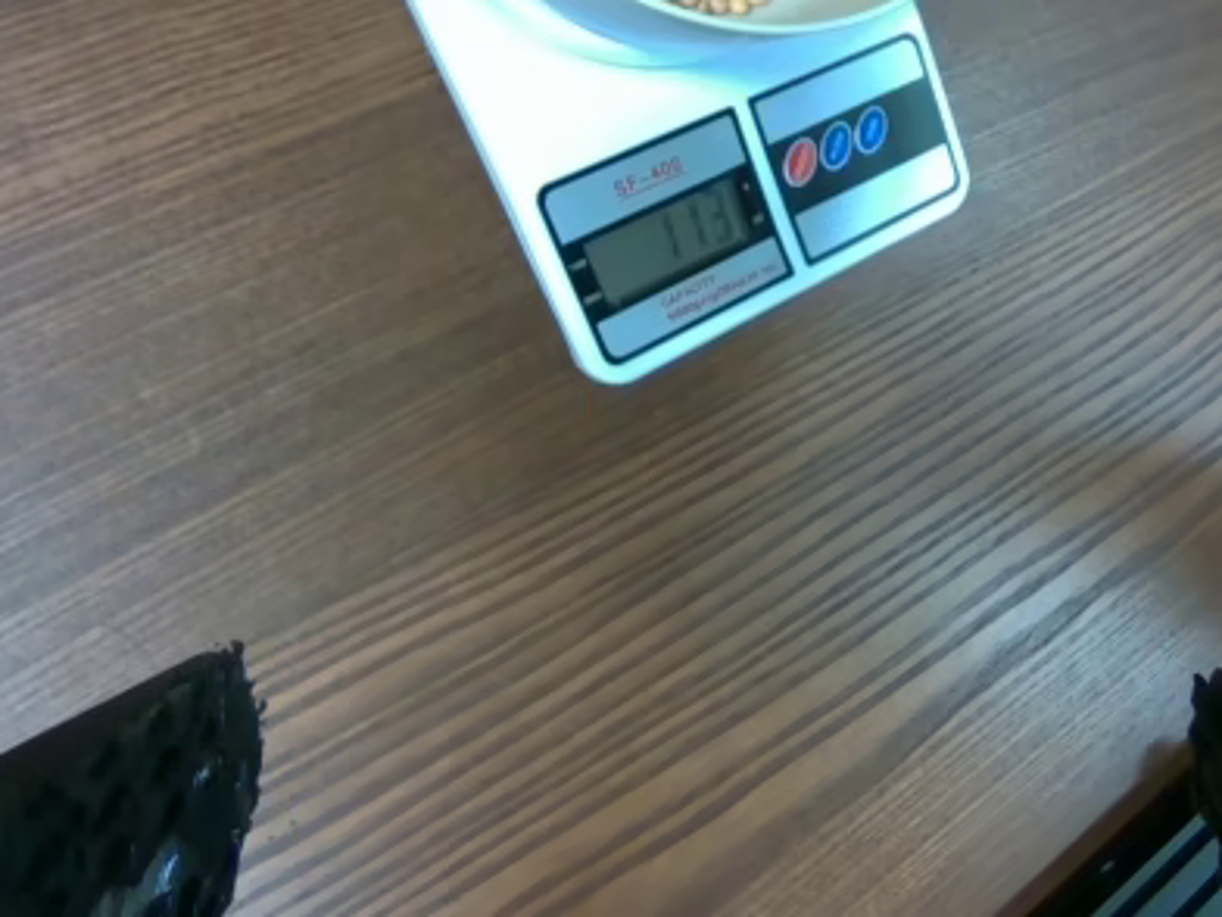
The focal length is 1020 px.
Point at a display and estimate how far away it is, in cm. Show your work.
Pixel: (656, 247)
Endpoints: (595, 279), (740, 206)
Span in the image = √((740 - 595)² + (279 - 206)²) = 162 px
Physical span ≈ 5.0 cm
Depth = focal length × physical span / span in the image = 1020 × 5.0 / 162 = 31.5 cm
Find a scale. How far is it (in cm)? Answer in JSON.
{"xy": [709, 173], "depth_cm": 30.1}
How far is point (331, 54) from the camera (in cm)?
27.7
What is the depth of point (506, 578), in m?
0.295
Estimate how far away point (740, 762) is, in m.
0.325
